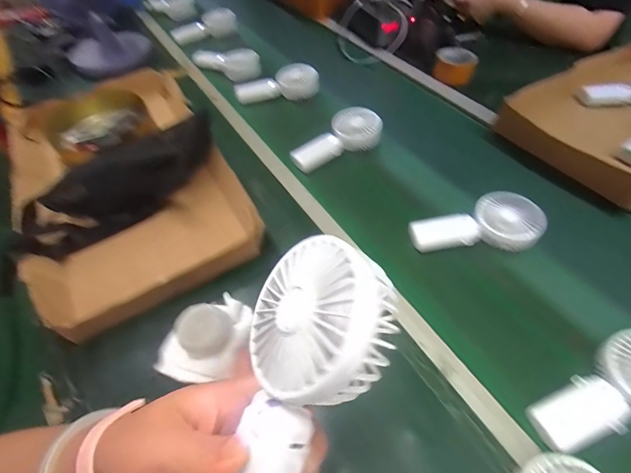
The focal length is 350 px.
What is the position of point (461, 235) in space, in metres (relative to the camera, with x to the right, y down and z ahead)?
(0.216, -0.001, 0.514)

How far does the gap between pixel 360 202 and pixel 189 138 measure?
0.44 m

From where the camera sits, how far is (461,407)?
1.268ft

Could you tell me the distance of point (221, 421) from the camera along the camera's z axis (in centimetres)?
19.5

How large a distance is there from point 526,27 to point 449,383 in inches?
36.92

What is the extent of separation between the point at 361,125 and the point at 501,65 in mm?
601

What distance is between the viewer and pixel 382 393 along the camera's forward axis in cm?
40.0

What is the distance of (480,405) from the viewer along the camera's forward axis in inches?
15.49

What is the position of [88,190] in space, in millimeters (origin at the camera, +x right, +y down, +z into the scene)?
(-363, -74, 558)

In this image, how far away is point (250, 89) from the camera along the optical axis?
769 millimetres

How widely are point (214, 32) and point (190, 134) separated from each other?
1.859 feet

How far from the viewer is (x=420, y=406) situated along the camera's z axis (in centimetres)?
38.9

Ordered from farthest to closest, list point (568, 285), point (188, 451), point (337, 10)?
point (337, 10) → point (568, 285) → point (188, 451)

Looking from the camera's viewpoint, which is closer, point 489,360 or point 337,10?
point 489,360

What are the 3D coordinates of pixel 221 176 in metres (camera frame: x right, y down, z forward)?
(-0.151, -0.096, 0.560)

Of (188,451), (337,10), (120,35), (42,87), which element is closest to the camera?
(188,451)

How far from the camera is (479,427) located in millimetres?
375

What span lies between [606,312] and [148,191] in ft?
2.50

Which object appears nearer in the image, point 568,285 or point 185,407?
point 185,407

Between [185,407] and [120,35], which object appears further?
[120,35]

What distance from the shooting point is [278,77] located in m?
0.79

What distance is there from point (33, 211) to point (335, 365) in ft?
1.77

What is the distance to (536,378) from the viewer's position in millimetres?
450
